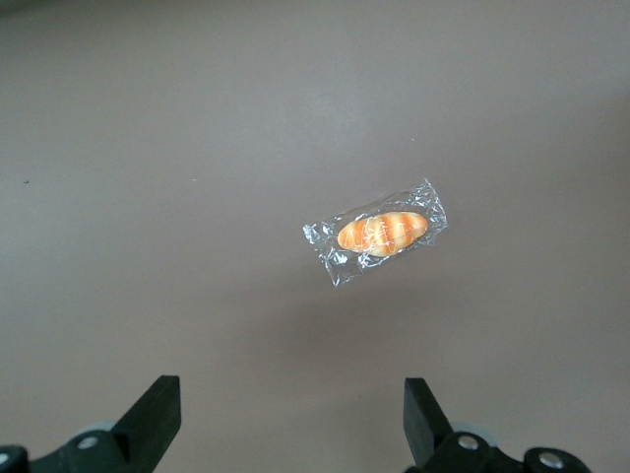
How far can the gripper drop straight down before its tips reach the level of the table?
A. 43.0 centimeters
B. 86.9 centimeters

A

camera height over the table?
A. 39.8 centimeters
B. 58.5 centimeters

B

